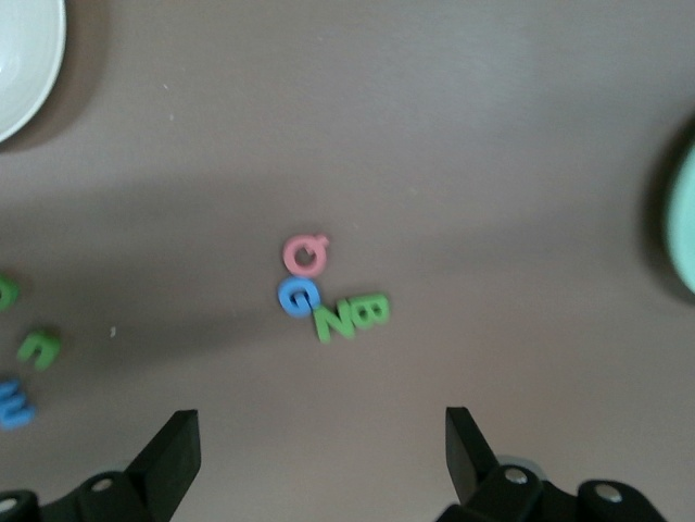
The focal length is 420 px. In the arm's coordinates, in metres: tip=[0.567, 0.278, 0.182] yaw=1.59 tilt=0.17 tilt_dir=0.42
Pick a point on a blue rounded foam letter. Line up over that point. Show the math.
Blue rounded foam letter: pixel (298, 293)
Spot straight below the gripper: (318, 274)
Offset right in the image: about -0.017 m
Offset up in the image: about -0.014 m
Image right, in the arm's axes = (cos(yaw), sin(yaw)) = (cos(1.59), sin(1.59)) = (-0.019, 1.000)
Image up, in the arm's axes = (-sin(yaw), cos(yaw)) = (-1.000, -0.019)
Move = offset right * image right + offset up * image up = -0.017 * (-0.019, 1.000) + (-0.014) * (-1.000, -0.019) = (0.014, -0.017) m
Goal = tip + move = (0.567, 0.278) + (0.014, -0.017) = (0.581, 0.261) m
Length of the move = sqrt(0.014^2 + (-0.017)^2) = 0.022 m
Lined up already (within 0.02 m)? 0.022 >= 0.02, so no
